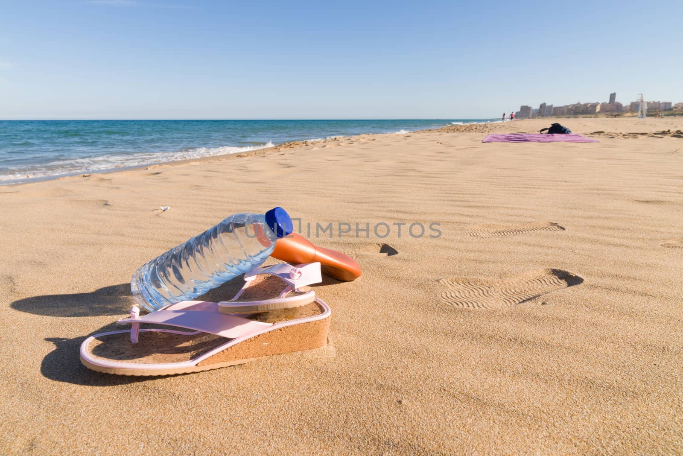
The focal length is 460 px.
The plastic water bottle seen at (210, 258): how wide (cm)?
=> Close to 6.0 cm.
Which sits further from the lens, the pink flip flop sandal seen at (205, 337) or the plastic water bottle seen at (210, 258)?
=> The plastic water bottle is further away.
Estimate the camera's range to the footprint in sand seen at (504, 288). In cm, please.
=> Roughly 55.9 cm from the viewpoint.
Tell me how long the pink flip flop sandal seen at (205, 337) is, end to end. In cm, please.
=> 23.3 cm, roughly.
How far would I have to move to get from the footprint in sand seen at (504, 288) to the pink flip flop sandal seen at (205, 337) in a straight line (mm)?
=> About 347 mm, straight-line.
